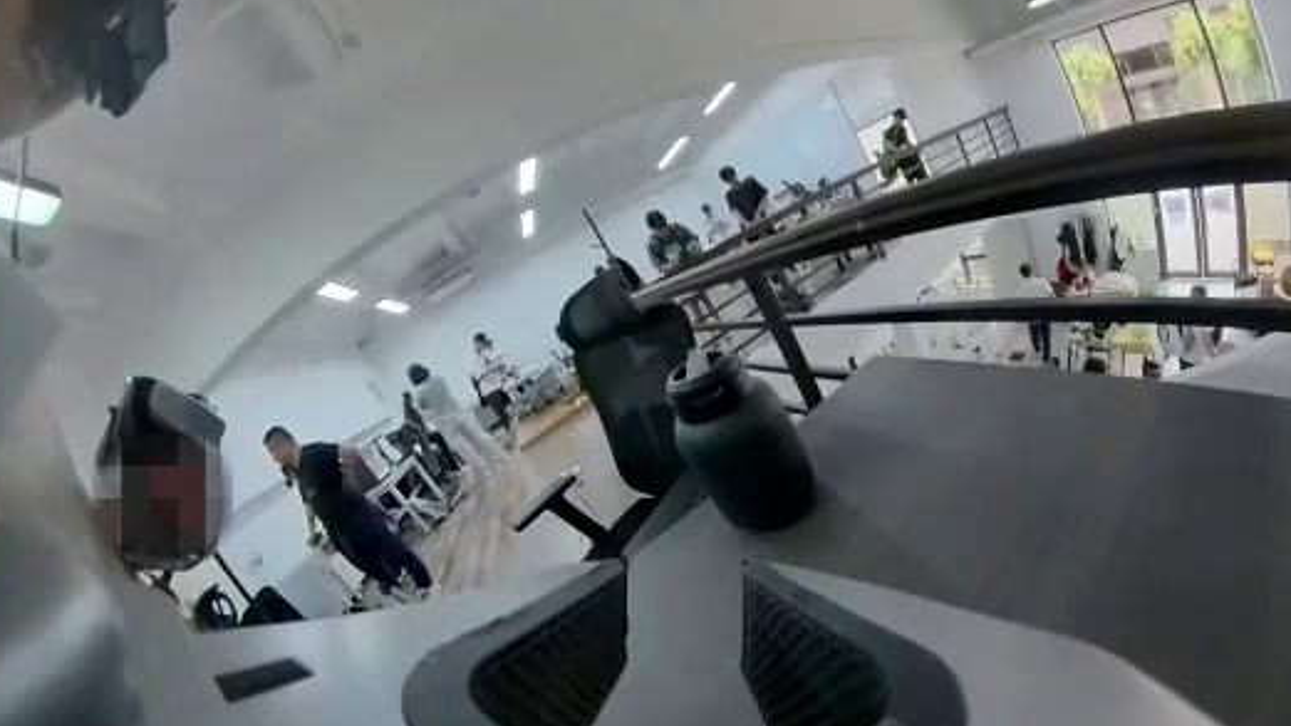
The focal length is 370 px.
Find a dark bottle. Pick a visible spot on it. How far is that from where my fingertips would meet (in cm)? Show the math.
Where the fingertips would meet: pixel (656, 569), depth ≈ 10.7 cm
Dark bottle: pixel (742, 432), depth ≈ 37.4 cm
Ahead = object depth - fingertip depth = 37.4 - 10.7 = 26.7 cm
Right of the fingertips ≈ 7.0 cm
Down from the fingertips ≈ -1.3 cm
Straight-line distance = √(ahead² + right² + down²) = √(26.7² + 7.0² + (-1.3)²) = 27.6 cm
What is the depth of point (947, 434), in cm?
37.7
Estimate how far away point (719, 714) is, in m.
0.253
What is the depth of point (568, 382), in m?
1.833
